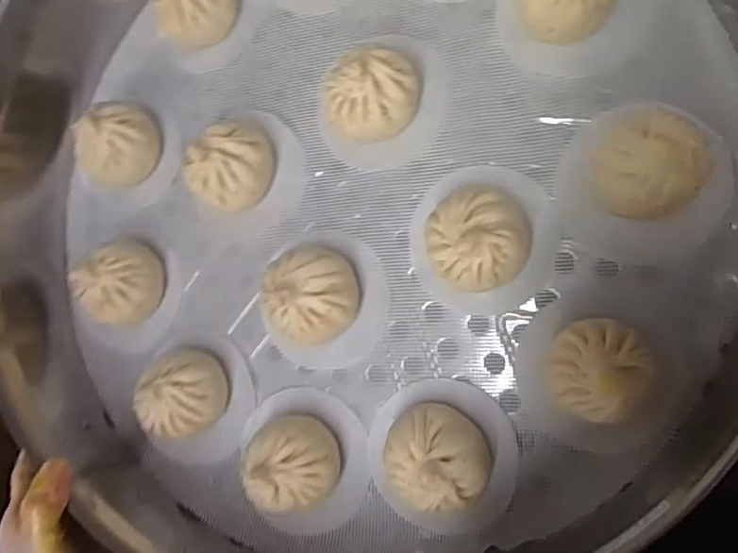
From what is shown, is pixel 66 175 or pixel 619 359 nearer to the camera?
pixel 619 359

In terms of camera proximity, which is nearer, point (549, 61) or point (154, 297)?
point (549, 61)

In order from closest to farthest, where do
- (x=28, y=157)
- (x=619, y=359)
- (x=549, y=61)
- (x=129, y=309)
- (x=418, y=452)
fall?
(x=619, y=359) < (x=418, y=452) < (x=549, y=61) < (x=129, y=309) < (x=28, y=157)

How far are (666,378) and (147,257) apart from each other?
0.364 meters

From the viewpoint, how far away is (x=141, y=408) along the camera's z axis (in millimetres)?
384

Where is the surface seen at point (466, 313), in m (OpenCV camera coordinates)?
(0.066, 0.025, 0.383)

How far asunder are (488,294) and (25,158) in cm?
39.7

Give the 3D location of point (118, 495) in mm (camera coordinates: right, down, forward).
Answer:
(-179, 157, 405)

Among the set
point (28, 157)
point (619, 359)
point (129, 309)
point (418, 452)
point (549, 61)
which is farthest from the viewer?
point (28, 157)

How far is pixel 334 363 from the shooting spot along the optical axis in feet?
1.327

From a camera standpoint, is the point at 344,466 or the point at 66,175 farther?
the point at 66,175

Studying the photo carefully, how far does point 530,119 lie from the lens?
1.233 ft

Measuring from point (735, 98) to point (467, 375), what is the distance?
230mm

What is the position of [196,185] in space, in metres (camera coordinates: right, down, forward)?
(-0.121, -0.064, 0.398)

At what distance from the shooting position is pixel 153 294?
432mm

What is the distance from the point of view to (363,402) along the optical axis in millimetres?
394

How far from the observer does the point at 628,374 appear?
0.299 m

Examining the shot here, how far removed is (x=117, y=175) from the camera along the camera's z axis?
0.441 metres

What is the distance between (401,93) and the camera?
37.1cm

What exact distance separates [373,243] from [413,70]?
0.397ft

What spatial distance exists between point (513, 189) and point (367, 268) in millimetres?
112

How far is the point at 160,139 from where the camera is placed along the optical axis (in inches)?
17.97

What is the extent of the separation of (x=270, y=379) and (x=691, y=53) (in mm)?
347
